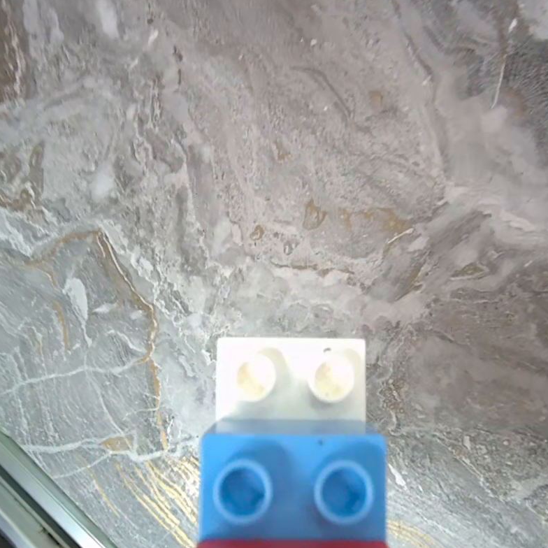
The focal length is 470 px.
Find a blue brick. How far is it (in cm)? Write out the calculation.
Pixel: (291, 479)
Edge pixels: (201, 480), (384, 480)
Size in pixels = 384 − 201 = 183 px
Real size ≈ 2.9 cm
Depth = focal length × real size ÷ size in pixels = 470 × 2.9 ÷ 183 = 7.4 cm
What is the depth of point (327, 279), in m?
0.265
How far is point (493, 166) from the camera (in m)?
0.255
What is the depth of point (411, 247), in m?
0.258
